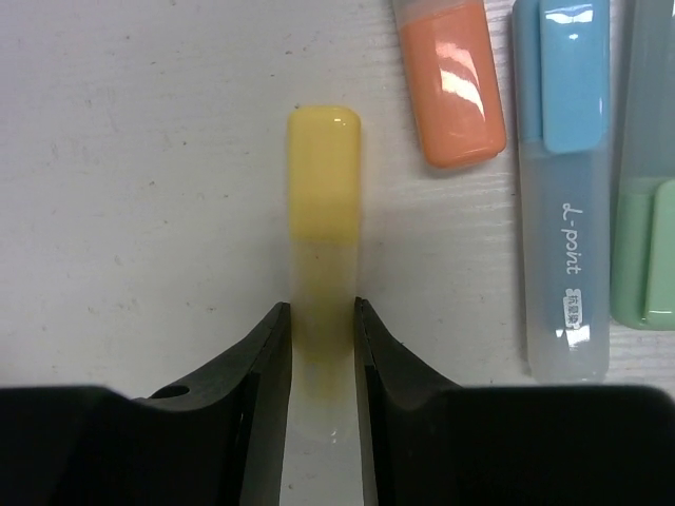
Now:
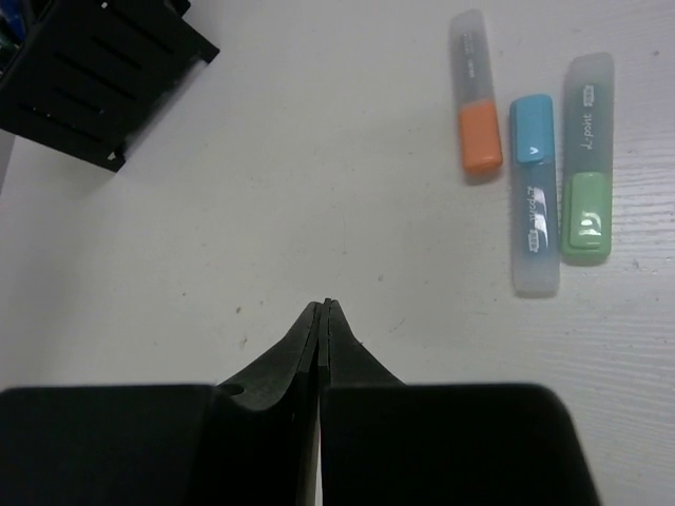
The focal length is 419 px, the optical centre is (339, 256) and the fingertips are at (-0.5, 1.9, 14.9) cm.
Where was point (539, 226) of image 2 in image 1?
[583, 280]
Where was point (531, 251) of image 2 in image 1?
[567, 326]
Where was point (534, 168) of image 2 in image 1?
[577, 164]
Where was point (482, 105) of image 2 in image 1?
[460, 11]
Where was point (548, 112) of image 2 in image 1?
[606, 30]
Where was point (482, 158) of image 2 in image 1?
[471, 146]
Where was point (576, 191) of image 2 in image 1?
[664, 221]
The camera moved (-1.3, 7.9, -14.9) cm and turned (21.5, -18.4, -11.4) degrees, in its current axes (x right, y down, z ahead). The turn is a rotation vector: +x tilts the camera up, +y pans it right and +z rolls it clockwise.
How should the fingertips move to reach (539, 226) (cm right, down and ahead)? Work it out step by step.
Match in image 1: (583, 280)
Lens distortion: small
Without the rotation = (583, 280) rotated by (-21.5, 18.4, 11.4) degrees = (843, 583)
Shift in y = 583 - 226 = 357 px
Pixels from centre = 583 - 256 = 327 px
Depth = (focal length * move down - pixels from centre * move ahead) / shift = (419 * 7.9 - 327 * (-14.9)) / 357 = (3310.1 - (-4872.3)) / 357 = 8182.4 / 357 = 22.9 cm
Right of the camera = (x - centre x) * depth / focal length = (539 - 339) * 22.9 / 419 = 10.9 cm
Down from the camera = (y - centre y) * depth / focal length = (226 - 256) * 22.9 / 419 = -1.6 cm
Offset = (right, down, depth) - fingertips = (10.9, -1.6, 22.9) - (-0.5, 1.9, 14.9) = (11.4, -3.5, 8.0) cm
Between the fingers? no
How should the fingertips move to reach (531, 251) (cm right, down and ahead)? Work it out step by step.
Match in image 1: (567, 326)
Lens distortion: small
Without the rotation = (567, 326) rotated by (-21.5, 18.4, 11.4) degrees = (820, 657)
Shift in y = 657 - 251 = 406 px
Pixels from centre = 657 - 256 = 401 px
Depth = (focal length * move down - pixels from centre * move ahead) / shift = (419 * 7.9 - 401 * (-14.9)) / 406 = (3310.1 - (-5974.9)) / 406 = 9285 / 406 = 22.9 cm
Right of the camera = (x - centre x) * depth / focal length = (531 - 339) * 22.9 / 419 = 10.5 cm
Down from the camera = (y - centre y) * depth / focal length = (251 - 256) * 22.9 / 419 = -0.3 cm
Offset = (right, down, depth) - fingertips = (10.5, -0.3, 22.9) - (-0.5, 1.9, 14.9) = (11.0, -2.2, 8.0) cm
Between the fingers? no
